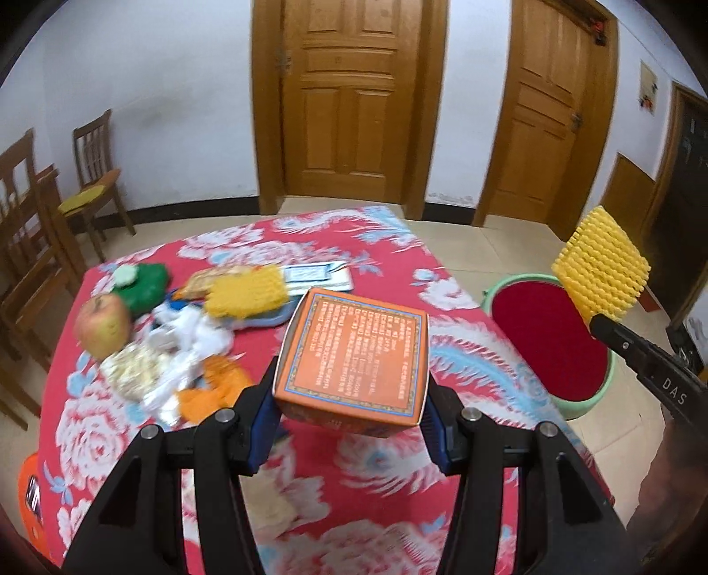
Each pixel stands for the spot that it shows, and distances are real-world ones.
Distance from the spot at column 365, row 185 to the spot at column 392, row 343? Use a full sentence.
The distance separating the spot at column 392, row 343 and the spot at column 365, row 185 is roughly 1.74 metres.
Quick one: how much further out is the spot at column 268, row 183 than the spot at column 331, row 467? Use a full sentence.
The depth of the spot at column 268, row 183 exceeds that of the spot at column 331, row 467 by 1.29 metres.
Please tell me the depth of the spot at column 392, row 343 as seen from the camera. Use a full sentence.
From the viewpoint of this photo, the spot at column 392, row 343 is 0.09 metres away.
Report the point-to-point distance between the spot at column 457, row 259 and the spot at column 331, row 467. Use a full sentence.
The 3D distance between the spot at column 457, row 259 and the spot at column 331, row 467 comes to 1.33 metres.
Say the depth of the spot at column 278, row 152. Use a full sentence.
The picture puts the spot at column 278, row 152 at a depth of 1.48 metres.
How far off is the spot at column 268, row 183 from the spot at column 267, row 254? Use a full sentence.
The direct distance between the spot at column 267, row 254 and the spot at column 268, row 183 works out to 1.30 metres.
Which is nearer to us in this shot, the spot at column 267, row 254 or the spot at column 457, row 259? Use a full sentence.
Of the spot at column 267, row 254 and the spot at column 457, row 259, the lower depth value goes to the spot at column 267, row 254.
what is distance of the spot at column 365, row 185 to the camera
Use a full sentence.
The camera sees the spot at column 365, row 185 at a depth of 1.68 metres.
